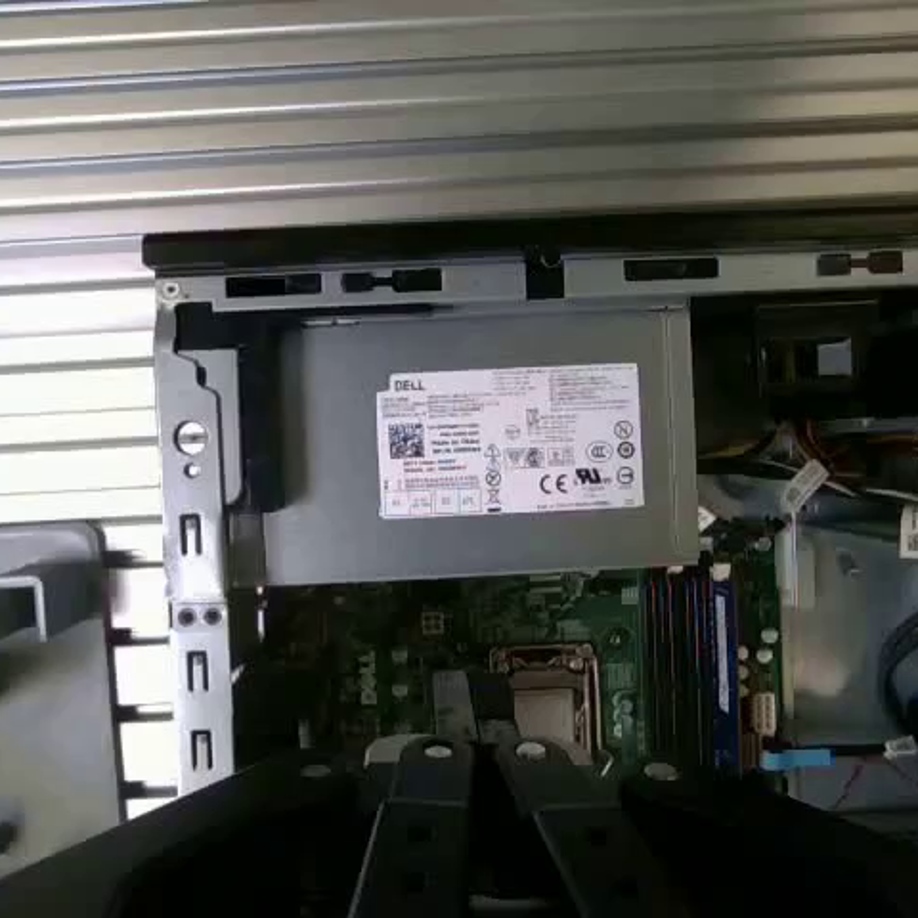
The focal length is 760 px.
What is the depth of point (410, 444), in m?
0.223
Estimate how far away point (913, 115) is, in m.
0.370
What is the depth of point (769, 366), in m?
0.229
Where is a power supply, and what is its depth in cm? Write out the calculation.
Location: (463, 461)
Endpoints: (218, 430), (690, 406)
Span in pixels = √((690 − 218)² + (430 − 406)²) = 473 px
Actual span ≈ 13.7 cm
Distance = focal length × actual span ÷ span in pixels = 760 × 13.7 ÷ 473 = 22.0 cm
